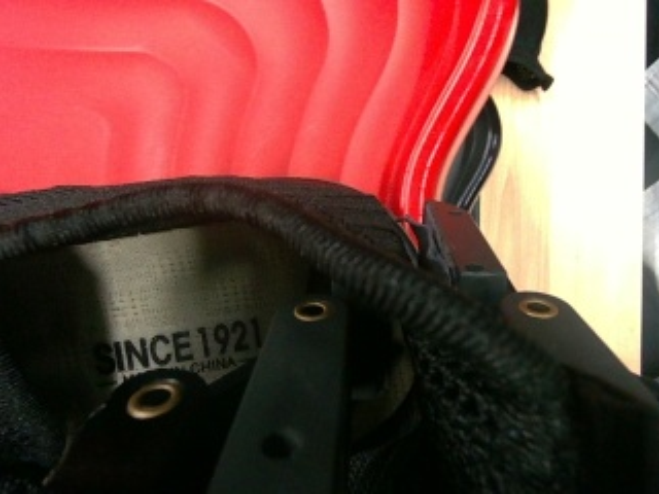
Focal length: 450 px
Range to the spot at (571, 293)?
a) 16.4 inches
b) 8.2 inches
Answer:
a
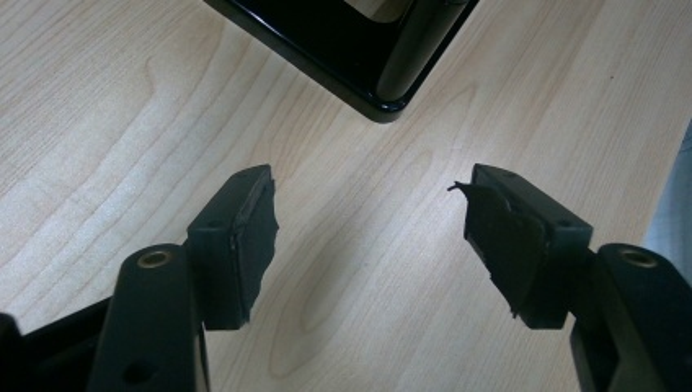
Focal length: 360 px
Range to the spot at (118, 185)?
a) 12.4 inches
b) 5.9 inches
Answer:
b
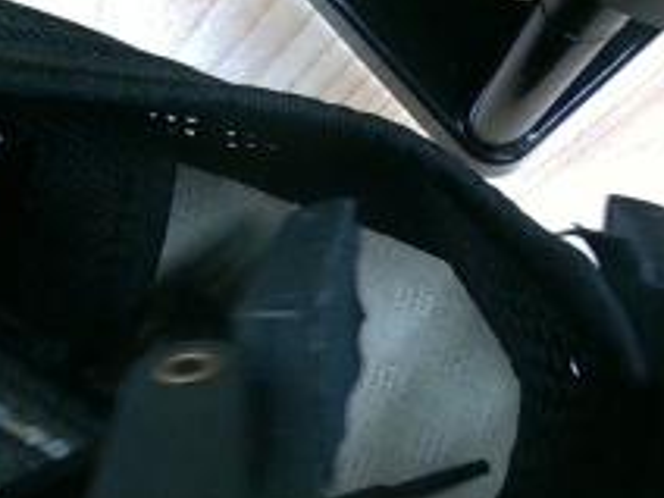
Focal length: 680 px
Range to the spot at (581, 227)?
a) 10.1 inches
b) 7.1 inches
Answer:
b
